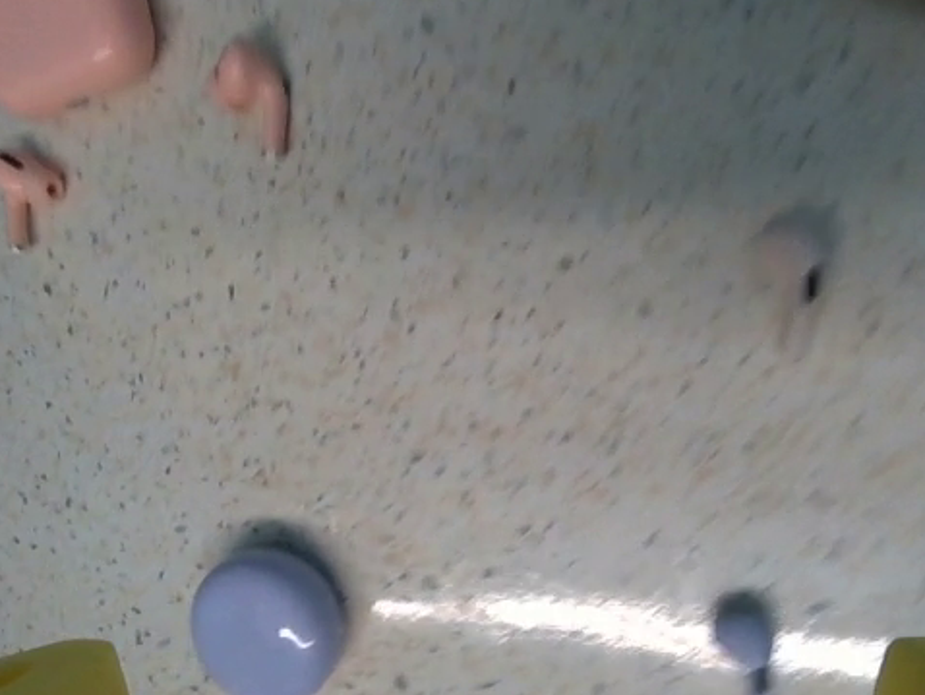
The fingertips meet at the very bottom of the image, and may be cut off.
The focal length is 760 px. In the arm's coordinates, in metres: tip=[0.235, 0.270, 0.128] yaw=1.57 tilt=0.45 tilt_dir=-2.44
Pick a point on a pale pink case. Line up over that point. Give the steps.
Pale pink case: at (60, 20)
Going straight down, the gripper lands at: (626, 476)
Error right in the picture ≈ -0.158 m
Error up in the picture ≈ 0.129 m
Picture right, in the arm's axes = (cos(yaw), sin(yaw)) = (cos(1.57), sin(1.57)) = (0.001, 1.000)
Picture up, in the arm's axes = (-sin(yaw), cos(yaw)) = (-1.000, 0.001)
Move = error right × picture right + error up × picture up = -0.158 × (0.001, 1.000) + 0.129 × (-1.000, 0.001) = (-0.129, -0.158) m
Target = tip + move = (0.235, 0.270) + (-0.129, -0.158) = (0.106, 0.112) m
Length of the move = √((-0.129)² + (-0.158)²) = 0.204 m
Lined up to begin with (within 0.02 m)? 0.204 ≥ 0.02, so no
